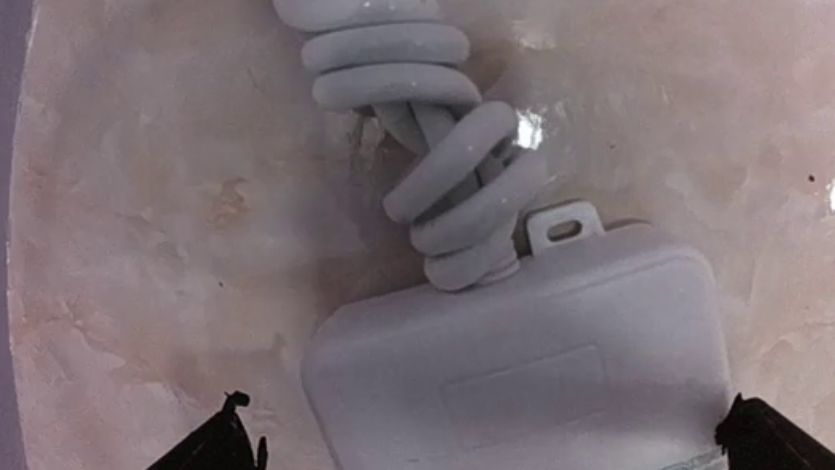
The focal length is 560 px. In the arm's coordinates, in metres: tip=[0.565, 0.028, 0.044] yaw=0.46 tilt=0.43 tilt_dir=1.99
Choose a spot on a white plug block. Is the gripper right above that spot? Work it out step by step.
White plug block: at (473, 410)
Where the gripper would land: (488, 443)
Offset right in the picture ≈ -0.003 m
Offset up in the picture ≈ 0.007 m
Picture right, in the arm's axes = (cos(yaw), sin(yaw)) = (cos(0.46), sin(0.46)) = (0.896, 0.444)
Picture up, in the arm's axes = (-sin(yaw), cos(yaw)) = (-0.444, 0.896)
Move = offset right × picture right + offset up × picture up = -0.003 × (0.896, 0.444) + 0.007 × (-0.444, 0.896) = (-0.006, 0.005) m
Target = tip + move = (0.565, 0.028) + (-0.006, 0.005) = (0.559, 0.033) m
Distance to move = √((-0.006)² + 0.005²) = 0.008 m
Lined up (within 0.02 m)? 0.008 < 0.02, so yes
